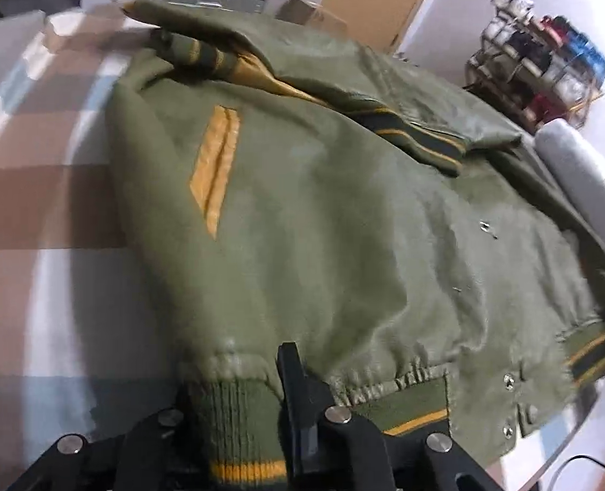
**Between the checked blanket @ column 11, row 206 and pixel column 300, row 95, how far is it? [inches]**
7.5

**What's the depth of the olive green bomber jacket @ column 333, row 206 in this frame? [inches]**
6.5

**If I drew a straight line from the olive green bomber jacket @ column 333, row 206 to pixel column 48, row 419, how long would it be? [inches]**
6.2

